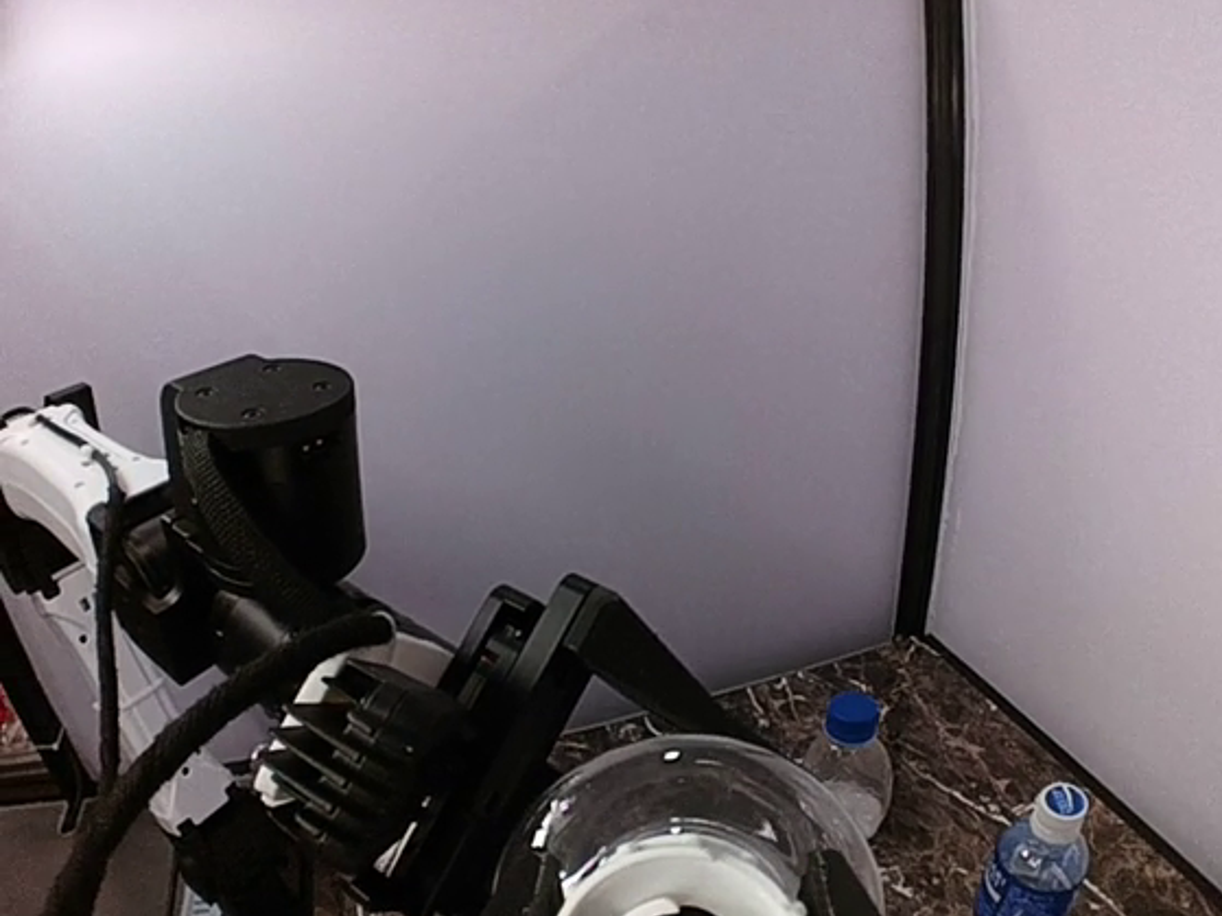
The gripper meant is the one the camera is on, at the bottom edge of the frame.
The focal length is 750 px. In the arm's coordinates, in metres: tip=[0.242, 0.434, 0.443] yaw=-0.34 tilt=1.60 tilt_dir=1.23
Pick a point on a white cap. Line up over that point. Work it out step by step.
White cap: at (1061, 807)
Going straight down, the gripper lands at: (682, 885)
Offset right in the image ≈ 0.209 m
Offset up in the image ≈ 0.197 m
Image right, in the arm's axes = (cos(yaw), sin(yaw)) = (cos(-0.34), sin(-0.34)) = (0.943, -0.333)
Image up, in the arm's axes = (-sin(yaw), cos(yaw)) = (0.333, 0.943)
Move = offset right × image right + offset up × image up = 0.209 × (0.943, -0.333) + 0.197 × (0.333, 0.943) = (0.263, 0.116) m
New position = tip + move = (0.242, 0.434) + (0.263, 0.116) = (0.505, 0.550) m
Distance to move = √(0.263² + 0.116²) = 0.287 m
Lined up already (within 0.02 m)? 0.287 ≥ 0.02, so no
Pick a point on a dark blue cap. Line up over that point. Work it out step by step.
Dark blue cap: at (853, 715)
Going straight down, the gripper lands at: (682, 885)
Offset right in the image ≈ 0.095 m
Offset up in the image ≈ 0.264 m
Image right, in the arm's axes = (cos(yaw), sin(yaw)) = (cos(-0.34), sin(-0.34)) = (0.943, -0.333)
Image up, in the arm's axes = (-sin(yaw), cos(yaw)) = (0.333, 0.943)
Move = offset right × image right + offset up × image up = 0.095 × (0.943, -0.333) + 0.264 × (0.333, 0.943) = (0.177, 0.217) m
New position = tip + move = (0.242, 0.434) + (0.177, 0.217) = (0.419, 0.651) m
Distance to move = √(0.177² + 0.217²) = 0.280 m
Lined up already (within 0.02 m)? 0.280 ≥ 0.02, so no
